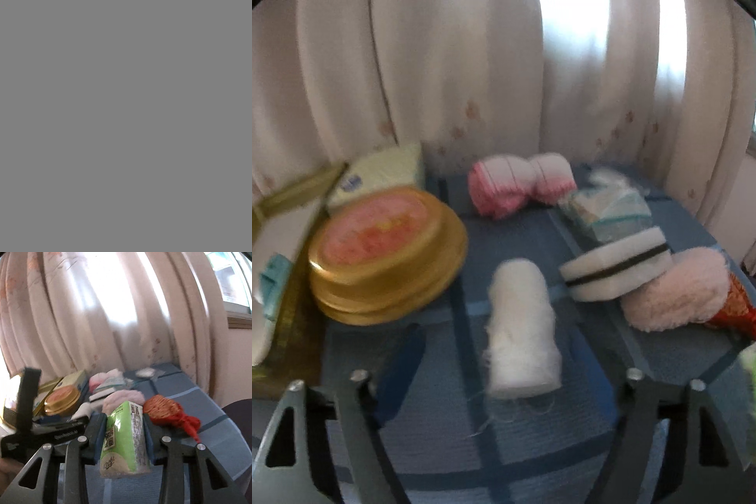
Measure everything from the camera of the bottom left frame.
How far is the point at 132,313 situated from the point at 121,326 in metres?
0.06

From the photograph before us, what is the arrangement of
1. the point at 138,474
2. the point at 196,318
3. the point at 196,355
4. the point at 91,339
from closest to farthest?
1. the point at 138,474
2. the point at 196,318
3. the point at 196,355
4. the point at 91,339

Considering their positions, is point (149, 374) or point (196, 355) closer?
point (196, 355)

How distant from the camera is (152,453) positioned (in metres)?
0.06

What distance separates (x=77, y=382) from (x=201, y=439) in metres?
0.38

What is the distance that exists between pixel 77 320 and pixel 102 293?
0.418 feet

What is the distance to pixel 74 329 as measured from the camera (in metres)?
0.37

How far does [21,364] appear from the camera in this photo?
39.6 cm

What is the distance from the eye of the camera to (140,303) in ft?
1.07

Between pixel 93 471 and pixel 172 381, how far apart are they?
0.893 feet

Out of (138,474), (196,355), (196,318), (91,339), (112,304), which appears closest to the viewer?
(138,474)

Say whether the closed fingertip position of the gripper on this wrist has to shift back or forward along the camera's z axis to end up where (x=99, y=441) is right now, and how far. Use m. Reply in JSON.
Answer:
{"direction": "back", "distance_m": 0.052}

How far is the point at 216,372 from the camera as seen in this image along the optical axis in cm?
34.4

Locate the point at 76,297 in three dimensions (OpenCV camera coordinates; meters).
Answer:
(-0.161, -0.271, 0.305)

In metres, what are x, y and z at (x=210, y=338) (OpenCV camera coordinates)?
(0.281, -0.136, 0.313)

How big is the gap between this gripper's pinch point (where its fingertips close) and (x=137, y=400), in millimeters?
62

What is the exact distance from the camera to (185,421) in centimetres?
14.5

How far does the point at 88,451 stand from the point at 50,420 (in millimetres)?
197

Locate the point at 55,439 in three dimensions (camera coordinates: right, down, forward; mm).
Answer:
(-83, 71, 108)

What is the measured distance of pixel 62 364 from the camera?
1.439 ft

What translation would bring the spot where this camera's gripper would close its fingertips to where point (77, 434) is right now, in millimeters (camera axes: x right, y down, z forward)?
(-62, 32, 12)

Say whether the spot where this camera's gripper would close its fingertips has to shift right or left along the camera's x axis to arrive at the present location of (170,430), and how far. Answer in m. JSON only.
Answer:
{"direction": "right", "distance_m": 0.074}

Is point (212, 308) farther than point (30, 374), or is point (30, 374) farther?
point (212, 308)

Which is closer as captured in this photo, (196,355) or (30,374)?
(30,374)

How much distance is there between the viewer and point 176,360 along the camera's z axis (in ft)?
1.40

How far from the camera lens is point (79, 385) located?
386 millimetres

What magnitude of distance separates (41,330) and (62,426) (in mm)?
416
